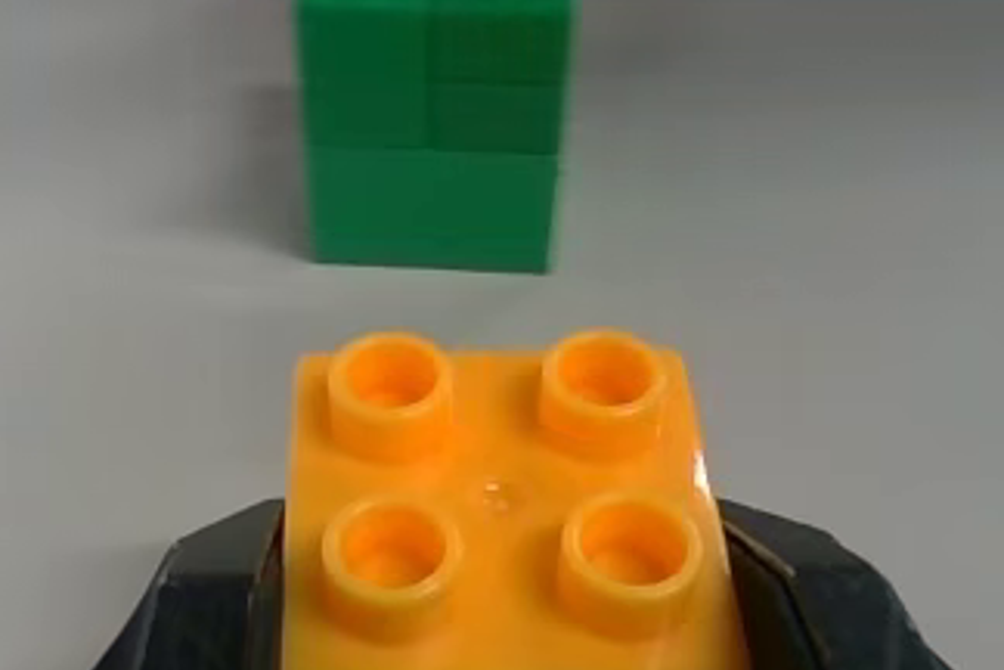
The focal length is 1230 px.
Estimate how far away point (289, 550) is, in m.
0.085
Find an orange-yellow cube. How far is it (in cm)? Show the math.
Pixel: (506, 612)
Endpoints: (285, 626), (737, 614)
Apparent size = √((737 - 285)² + (626 - 614)²) = 452 px
Physical size ≈ 3.0 cm
Depth = focal length · physical size / apparent size = 1230 · 3.0 / 452 = 8.2 cm
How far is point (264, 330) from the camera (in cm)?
14.3
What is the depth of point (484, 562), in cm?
8.4
